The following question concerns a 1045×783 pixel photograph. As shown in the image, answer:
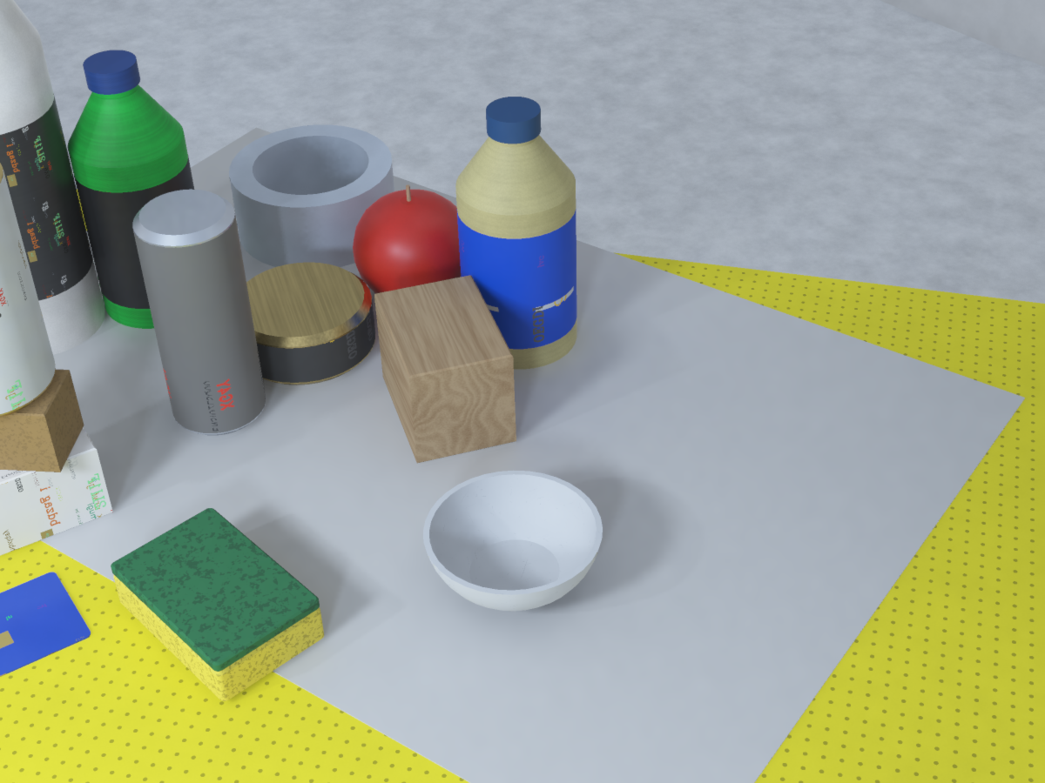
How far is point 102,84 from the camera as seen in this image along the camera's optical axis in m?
0.883

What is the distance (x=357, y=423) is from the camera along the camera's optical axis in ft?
2.916

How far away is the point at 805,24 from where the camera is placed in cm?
334.7

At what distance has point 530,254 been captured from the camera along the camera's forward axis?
874 mm

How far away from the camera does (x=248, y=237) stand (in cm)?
101.8

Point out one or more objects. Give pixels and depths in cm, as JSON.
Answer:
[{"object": "bottle", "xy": [521, 234], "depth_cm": 86.5}, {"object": "sponge", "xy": [218, 602], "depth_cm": 74.3}]

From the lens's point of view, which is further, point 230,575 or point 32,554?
point 32,554

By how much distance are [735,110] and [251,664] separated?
2.485 metres

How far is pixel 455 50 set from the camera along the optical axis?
3295mm

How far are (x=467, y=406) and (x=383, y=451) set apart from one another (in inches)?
2.30

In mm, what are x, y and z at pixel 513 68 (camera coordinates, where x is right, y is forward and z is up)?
(-19, 3226, 667)

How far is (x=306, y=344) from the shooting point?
2.939 ft

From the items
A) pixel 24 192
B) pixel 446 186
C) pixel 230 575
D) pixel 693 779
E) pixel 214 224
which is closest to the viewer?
pixel 693 779

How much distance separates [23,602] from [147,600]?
0.082 m

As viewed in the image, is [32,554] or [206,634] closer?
[206,634]

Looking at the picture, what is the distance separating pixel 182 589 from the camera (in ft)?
2.463

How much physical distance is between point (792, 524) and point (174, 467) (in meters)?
0.337

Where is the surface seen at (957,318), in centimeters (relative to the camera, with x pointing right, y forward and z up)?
(26.5, 95.2, 4.4)
